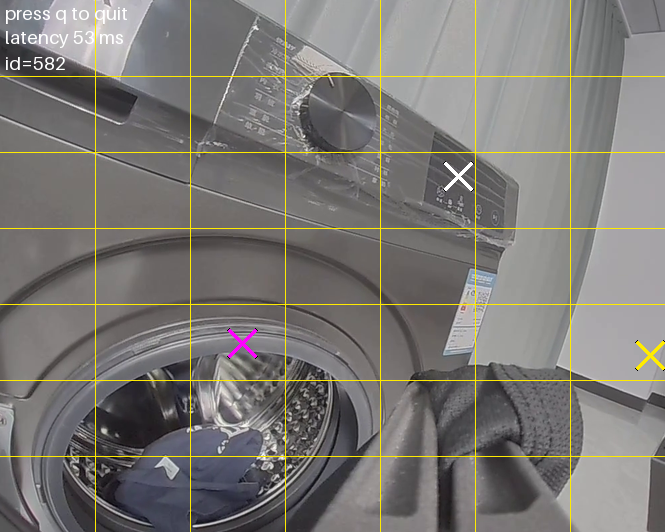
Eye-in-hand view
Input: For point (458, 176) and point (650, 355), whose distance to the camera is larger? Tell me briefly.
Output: Looks like point (650, 355).
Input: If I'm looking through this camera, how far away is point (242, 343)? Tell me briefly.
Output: It's roughly 279 mm from the lens.
